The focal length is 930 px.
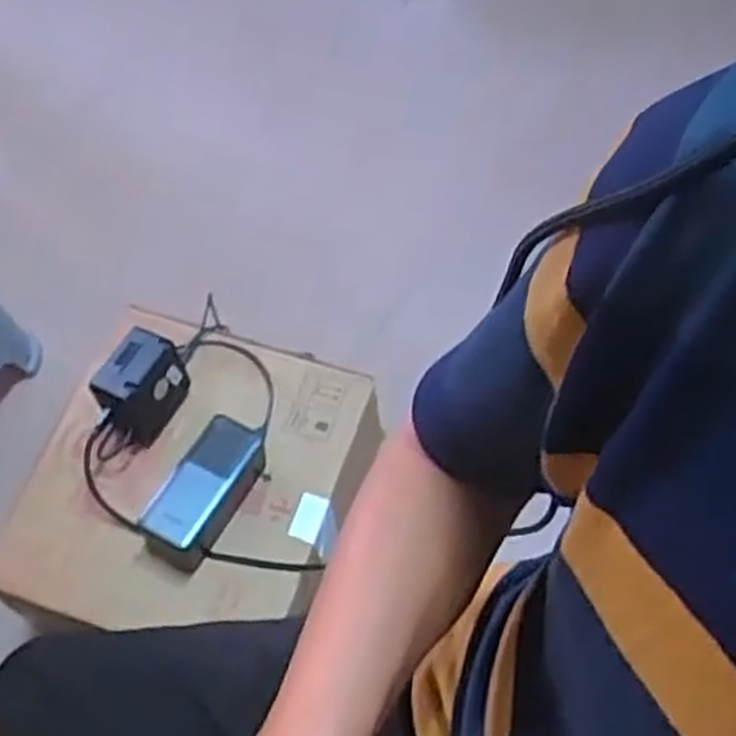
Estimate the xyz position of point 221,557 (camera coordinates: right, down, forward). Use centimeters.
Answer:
(-13.0, 16.8, 81.0)

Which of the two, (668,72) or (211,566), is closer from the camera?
(211,566)

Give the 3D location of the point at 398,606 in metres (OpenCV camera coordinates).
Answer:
(0.013, 0.105, 0.406)

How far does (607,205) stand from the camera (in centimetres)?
28.8

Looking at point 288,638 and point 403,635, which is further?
point 288,638

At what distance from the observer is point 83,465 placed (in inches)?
32.71

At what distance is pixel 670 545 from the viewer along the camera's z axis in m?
0.28

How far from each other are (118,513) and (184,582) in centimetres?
9.4

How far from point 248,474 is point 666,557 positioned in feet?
1.86

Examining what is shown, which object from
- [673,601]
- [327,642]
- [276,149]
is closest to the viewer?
[673,601]

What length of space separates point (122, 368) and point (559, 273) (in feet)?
1.92

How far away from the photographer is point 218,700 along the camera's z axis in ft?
1.92

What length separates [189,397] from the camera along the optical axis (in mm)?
879

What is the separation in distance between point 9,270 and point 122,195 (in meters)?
0.27

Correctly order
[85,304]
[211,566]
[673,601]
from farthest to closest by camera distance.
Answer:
1. [85,304]
2. [211,566]
3. [673,601]

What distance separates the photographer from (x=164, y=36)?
1831mm

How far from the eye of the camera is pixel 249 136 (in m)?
1.80

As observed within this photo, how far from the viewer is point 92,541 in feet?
2.64

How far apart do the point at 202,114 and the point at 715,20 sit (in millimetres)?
908

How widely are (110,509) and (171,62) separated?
48.05 inches

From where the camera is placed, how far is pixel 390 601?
40.7 cm

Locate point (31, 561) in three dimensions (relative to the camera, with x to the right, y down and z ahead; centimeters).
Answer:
(-30.0, 17.2, 79.8)

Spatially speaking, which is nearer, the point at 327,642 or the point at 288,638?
the point at 327,642
